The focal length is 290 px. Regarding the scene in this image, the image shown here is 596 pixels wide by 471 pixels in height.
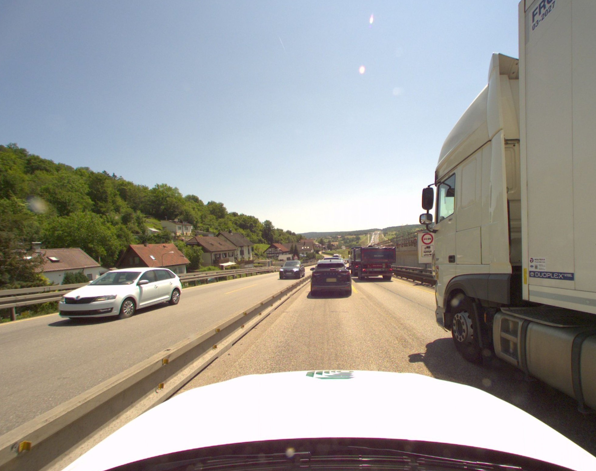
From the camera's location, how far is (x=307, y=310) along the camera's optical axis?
29.9ft

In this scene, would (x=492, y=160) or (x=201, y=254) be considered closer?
(x=492, y=160)

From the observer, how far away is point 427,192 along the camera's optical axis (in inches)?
192

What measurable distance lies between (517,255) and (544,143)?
3.49ft

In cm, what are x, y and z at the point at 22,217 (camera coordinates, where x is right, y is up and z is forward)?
(-4899, 282, 5835)

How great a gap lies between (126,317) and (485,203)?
31.1 ft

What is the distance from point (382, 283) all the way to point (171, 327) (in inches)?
538

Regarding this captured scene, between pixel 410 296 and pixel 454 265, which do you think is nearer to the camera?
pixel 454 265

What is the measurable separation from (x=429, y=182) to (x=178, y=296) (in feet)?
33.7

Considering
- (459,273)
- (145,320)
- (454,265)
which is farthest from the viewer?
(145,320)

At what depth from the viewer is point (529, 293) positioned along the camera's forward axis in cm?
269

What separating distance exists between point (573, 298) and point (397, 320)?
520 centimetres

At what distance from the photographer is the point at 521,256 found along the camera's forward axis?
9.73 ft

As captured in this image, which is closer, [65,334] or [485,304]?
[485,304]

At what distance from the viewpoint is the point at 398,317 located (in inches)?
289

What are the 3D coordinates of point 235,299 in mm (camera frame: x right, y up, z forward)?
(-2554, -2681, 12404)

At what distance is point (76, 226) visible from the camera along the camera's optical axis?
188 ft

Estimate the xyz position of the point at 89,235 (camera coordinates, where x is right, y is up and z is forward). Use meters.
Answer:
(-37.54, -0.21, 57.65)

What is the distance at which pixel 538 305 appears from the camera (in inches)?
102

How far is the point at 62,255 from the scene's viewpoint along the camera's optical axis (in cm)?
4701

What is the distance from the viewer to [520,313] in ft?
9.49

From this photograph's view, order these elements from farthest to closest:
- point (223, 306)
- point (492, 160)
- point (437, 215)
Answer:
1. point (223, 306)
2. point (437, 215)
3. point (492, 160)

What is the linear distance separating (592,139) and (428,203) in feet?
9.67
